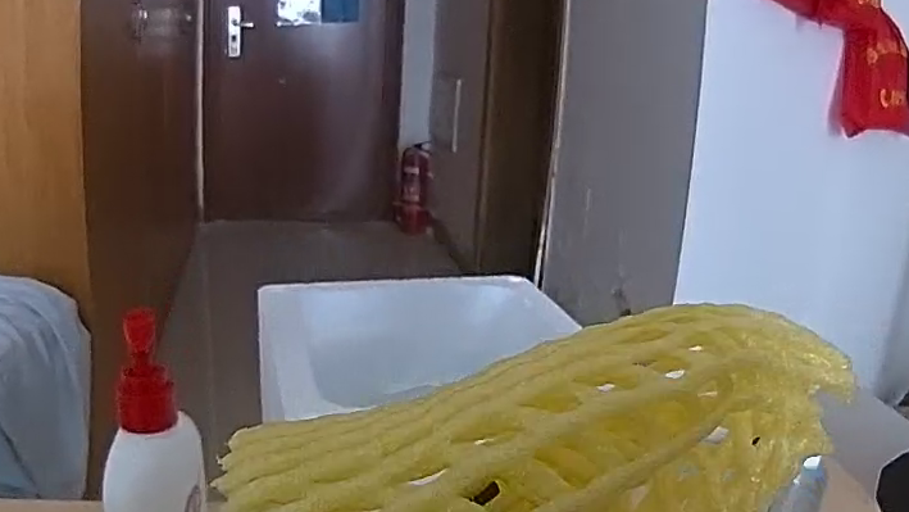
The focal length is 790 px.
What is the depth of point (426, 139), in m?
4.069
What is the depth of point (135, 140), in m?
2.115
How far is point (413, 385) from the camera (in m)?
0.491
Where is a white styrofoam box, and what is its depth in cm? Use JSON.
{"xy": [395, 338], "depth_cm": 48.7}
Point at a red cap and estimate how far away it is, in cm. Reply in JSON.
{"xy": [146, 407], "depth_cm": 33.8}
